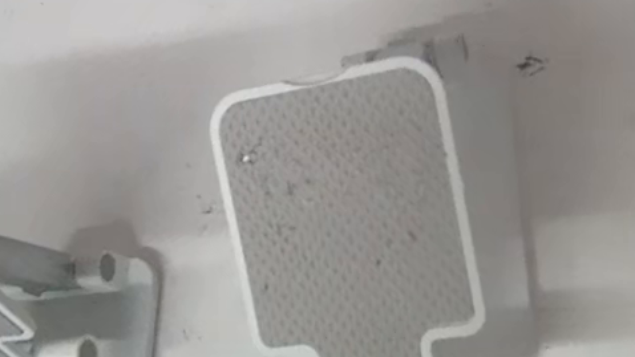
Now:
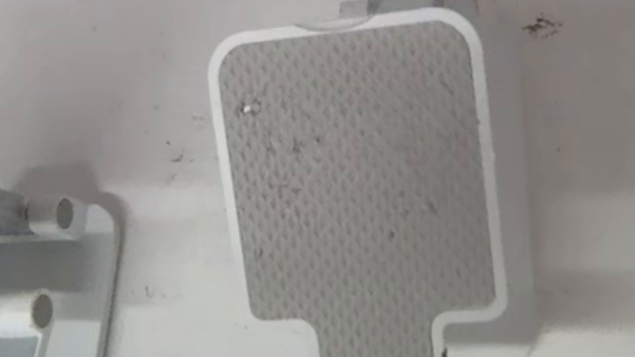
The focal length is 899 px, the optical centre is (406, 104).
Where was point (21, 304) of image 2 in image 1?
[69, 349]
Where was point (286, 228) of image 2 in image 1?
[286, 263]
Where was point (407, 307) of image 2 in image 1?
[397, 327]
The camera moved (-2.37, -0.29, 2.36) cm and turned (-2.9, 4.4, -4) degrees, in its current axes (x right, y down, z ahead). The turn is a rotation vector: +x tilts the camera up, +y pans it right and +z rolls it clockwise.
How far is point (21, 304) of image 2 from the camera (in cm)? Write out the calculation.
Same point in image 1: (69, 349)
Lens distortion: small, but non-square pixels can throw off triangulation
Depth by eye: about 25.5 cm
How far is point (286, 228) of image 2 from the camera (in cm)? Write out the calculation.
Same point in image 1: (286, 263)
Lens distortion: small, but non-square pixels can throw off triangulation
Depth by eye: about 21.1 cm
